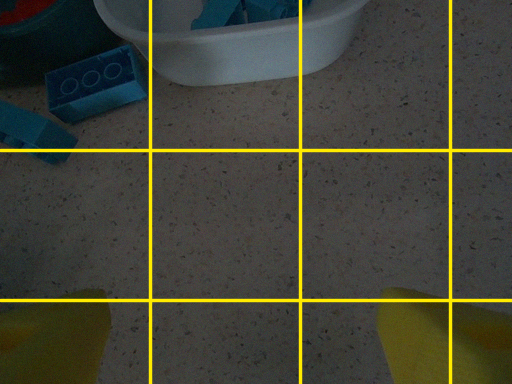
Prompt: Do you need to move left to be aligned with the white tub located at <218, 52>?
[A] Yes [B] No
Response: [A] Yes

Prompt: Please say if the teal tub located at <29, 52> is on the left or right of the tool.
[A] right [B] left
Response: [B] left

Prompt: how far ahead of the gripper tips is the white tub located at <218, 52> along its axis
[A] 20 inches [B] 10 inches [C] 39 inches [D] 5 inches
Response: [D] 5 inches

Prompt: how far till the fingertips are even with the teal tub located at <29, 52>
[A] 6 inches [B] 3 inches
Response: [A] 6 inches

